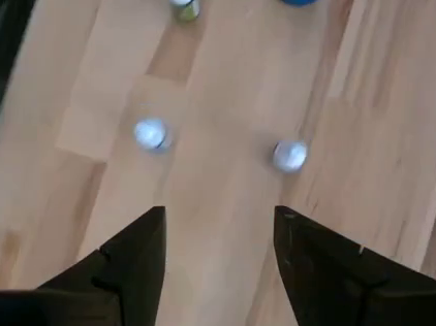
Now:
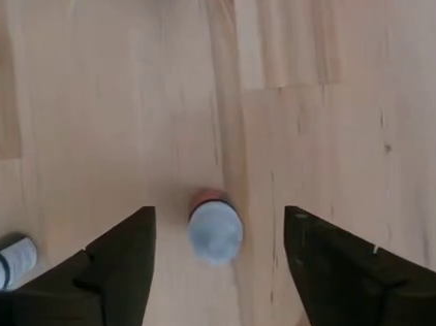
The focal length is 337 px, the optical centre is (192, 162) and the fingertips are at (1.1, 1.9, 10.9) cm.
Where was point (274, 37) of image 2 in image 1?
[356, 72]
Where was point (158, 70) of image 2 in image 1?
[282, 69]
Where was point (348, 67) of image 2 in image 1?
[393, 105]
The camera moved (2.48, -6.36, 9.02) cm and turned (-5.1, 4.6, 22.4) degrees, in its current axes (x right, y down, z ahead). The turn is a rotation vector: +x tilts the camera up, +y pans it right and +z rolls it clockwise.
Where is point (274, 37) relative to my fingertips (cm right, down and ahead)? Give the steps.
Match in image 1: (356, 72)
Lens distortion: small
Without the rotation = (356, 72) rotated by (5.1, -4.6, -22.4) degrees = (278, -9)
Shift in y = -9 - 37 = -46 px
Pixels from centre = -9 - 162 = -171 px
Depth = (focal length * move down - pixels from centre * move ahead) / shift = (337 * (-6.36) - (-171) * 9.02) / (-46) = (-2143.32 - (-1542.42)) / (-46) = -600.9 / (-46) = 13.1 cm
Right of the camera = (x - centre x) * depth / focal length = (274 - 192) * 13.1 / 337 = 3.2 cm
Down from the camera = (y - centre y) * depth / focal length = (37 - 162) * 13.1 / 337 = -4.9 cm
From the fingertips = (right, down, depth) - fingertips = (3.2, -4.9, 13.1) - (1.1, 1.9, 10.9) = (2.1, -6.8, 2.2) cm
Between the fingers? no
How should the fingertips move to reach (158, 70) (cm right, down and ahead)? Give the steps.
Match in image 1: (282, 69)
Lens distortion: small
Without the rotation = (282, 69) rotated by (5.1, -4.6, -22.4) degrees = (208, 15)
Shift in y = 15 - 70 = -55 px
Pixels from centre = 15 - 162 = -147 px
Depth = (focal length * move down - pixels from centre * move ahead) / shift = (337 * (-6.36) - (-147) * 9.02) / (-55) = (-2143.32 - (-1325.94)) / (-55) = -817.38 / (-55) = 14.9 cm
Right of the camera = (x - centre x) * depth / focal length = (158 - 192) * 14.9 / 337 = -1.5 cm
Down from the camera = (y - centre y) * depth / focal length = (70 - 162) * 14.9 / 337 = -4.1 cm
From the fingertips = (right, down, depth) - fingertips = (-1.5, -4.1, 14.9) - (1.1, 1.9, 10.9) = (-2.6, -6.0, 4.0) cm
Between the fingers? no
